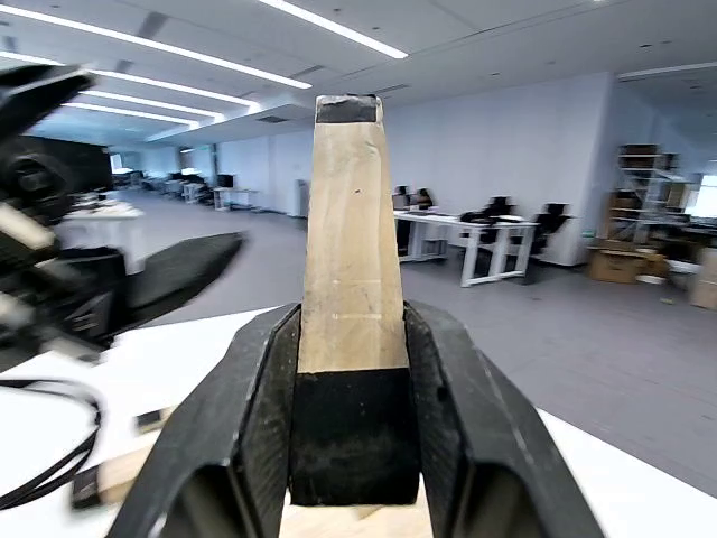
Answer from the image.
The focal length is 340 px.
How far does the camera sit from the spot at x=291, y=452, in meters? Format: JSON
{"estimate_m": 0.076}
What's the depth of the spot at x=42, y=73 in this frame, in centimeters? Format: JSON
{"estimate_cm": 14.0}
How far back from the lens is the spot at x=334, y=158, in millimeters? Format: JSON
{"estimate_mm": 115}
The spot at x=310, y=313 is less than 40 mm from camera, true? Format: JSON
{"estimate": false}
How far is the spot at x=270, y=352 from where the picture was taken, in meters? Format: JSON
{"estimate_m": 0.067}
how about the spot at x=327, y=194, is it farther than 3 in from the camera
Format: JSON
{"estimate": true}
